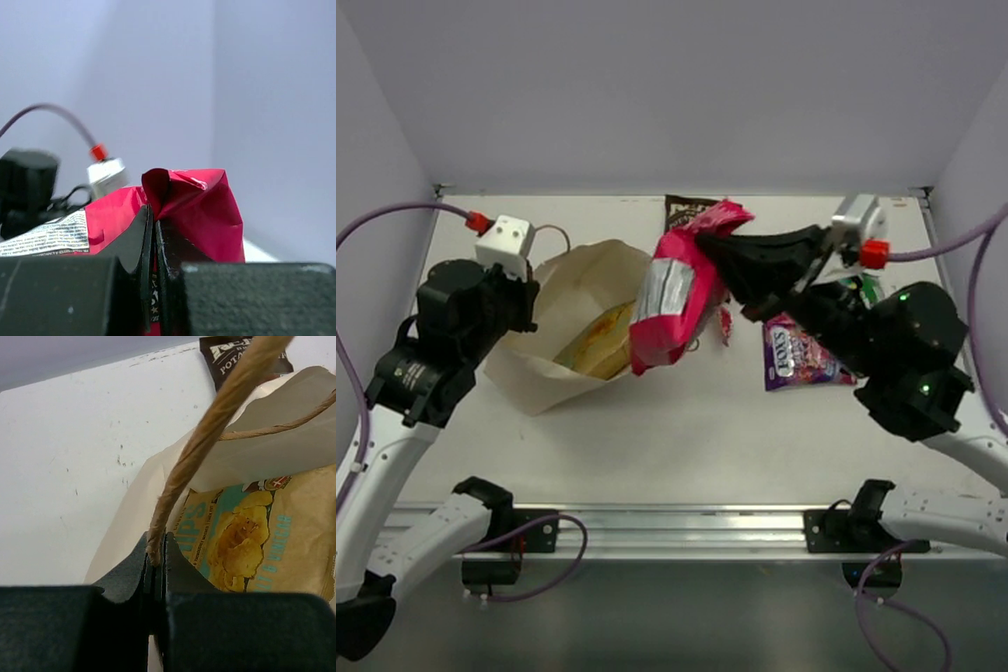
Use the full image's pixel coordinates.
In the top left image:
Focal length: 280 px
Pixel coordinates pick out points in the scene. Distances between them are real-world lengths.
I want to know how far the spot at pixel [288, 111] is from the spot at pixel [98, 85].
About 19.6 inches
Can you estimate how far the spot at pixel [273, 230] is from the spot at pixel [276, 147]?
About 10.5 inches
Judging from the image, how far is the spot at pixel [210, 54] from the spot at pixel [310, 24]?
About 12.1 inches
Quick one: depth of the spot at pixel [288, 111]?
About 28.8 inches
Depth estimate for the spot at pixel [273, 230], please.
About 34.3 inches
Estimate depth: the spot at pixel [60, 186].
About 29.2 inches
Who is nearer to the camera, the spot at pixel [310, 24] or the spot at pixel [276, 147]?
The spot at pixel [310, 24]
